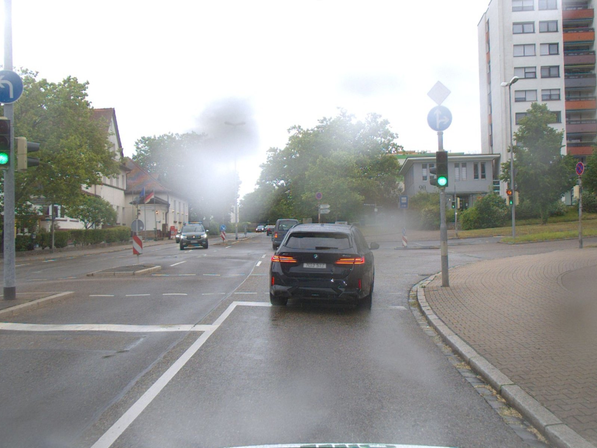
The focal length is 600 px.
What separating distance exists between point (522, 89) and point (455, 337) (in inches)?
2800

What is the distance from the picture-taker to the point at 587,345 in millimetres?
6816

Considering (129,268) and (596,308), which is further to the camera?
(129,268)

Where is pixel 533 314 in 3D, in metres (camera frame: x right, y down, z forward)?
(3.60, 1.31, 9.13)

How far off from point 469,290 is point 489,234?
126 ft

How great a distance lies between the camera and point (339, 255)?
1003cm

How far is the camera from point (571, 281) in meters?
13.1

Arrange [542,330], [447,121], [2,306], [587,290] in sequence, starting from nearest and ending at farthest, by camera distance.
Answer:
[542,330] < [2,306] < [587,290] < [447,121]

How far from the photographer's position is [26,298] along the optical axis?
11049 mm

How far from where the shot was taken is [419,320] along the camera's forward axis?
9784 millimetres

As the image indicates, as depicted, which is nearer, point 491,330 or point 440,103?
point 491,330

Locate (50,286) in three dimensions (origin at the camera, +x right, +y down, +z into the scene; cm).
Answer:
(-589, 140, 1449)

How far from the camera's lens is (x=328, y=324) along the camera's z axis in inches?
391

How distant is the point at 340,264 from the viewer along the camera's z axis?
999cm

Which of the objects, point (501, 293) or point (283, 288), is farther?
point (501, 293)

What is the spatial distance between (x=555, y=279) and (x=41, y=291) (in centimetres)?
1121

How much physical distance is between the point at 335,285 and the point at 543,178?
46.6 m

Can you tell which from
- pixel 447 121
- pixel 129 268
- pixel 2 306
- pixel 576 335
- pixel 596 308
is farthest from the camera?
pixel 129 268

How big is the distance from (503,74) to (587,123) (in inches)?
2567

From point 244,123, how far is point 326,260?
47304mm

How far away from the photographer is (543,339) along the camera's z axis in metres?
7.38

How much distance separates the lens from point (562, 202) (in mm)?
63437

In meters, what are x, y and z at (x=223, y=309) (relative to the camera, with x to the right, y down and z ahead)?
(-1.30, 1.41, 10.50)
